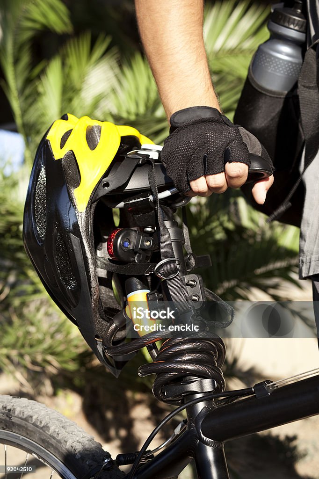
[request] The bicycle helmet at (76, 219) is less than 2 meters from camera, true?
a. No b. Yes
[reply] b
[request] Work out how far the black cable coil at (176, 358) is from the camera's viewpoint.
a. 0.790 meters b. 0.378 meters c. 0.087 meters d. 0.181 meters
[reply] a
